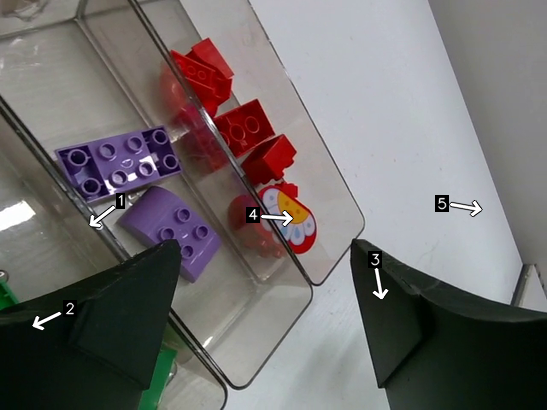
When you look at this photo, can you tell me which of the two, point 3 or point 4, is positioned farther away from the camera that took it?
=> The more distant is point 4.
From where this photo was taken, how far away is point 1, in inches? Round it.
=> Maybe 6 in.
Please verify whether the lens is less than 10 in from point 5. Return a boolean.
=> false
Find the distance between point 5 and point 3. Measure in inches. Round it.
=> My estimate is 22 in.
